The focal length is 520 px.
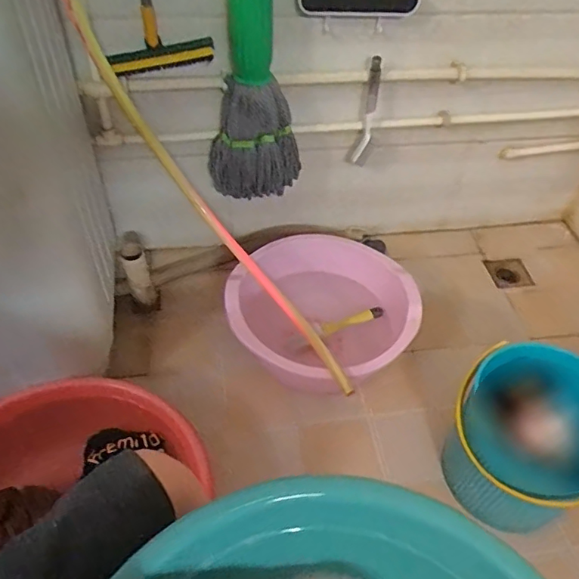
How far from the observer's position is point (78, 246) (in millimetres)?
895

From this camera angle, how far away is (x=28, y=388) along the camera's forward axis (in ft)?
2.927

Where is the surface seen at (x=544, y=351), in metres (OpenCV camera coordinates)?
(0.441, 0.106, 0.898)

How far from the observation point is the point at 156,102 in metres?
1.014

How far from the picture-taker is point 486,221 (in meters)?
1.508

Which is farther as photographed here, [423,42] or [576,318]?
[576,318]

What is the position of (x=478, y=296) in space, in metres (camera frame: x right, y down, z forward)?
(0.536, 0.020, 1.472)

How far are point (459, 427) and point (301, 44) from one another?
769 mm

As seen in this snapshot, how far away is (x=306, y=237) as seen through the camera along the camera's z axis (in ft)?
3.836

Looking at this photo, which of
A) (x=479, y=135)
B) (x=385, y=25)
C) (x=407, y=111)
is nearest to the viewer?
(x=385, y=25)

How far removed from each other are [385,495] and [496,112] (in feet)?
3.505

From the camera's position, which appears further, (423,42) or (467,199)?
(467,199)

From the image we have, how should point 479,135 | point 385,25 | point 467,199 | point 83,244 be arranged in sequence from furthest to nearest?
point 467,199, point 479,135, point 385,25, point 83,244

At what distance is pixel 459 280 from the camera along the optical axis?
1494 millimetres

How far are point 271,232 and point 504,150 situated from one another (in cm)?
63.1

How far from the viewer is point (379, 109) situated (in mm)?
1111

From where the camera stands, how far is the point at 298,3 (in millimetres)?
939

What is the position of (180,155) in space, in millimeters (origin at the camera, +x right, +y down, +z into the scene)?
(-246, -302, 1170)

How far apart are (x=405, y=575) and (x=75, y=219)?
0.712 meters

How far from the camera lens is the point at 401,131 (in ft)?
3.922

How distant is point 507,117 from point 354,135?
1.285 feet

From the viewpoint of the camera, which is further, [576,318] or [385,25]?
[576,318]

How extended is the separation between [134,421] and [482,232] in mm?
1118
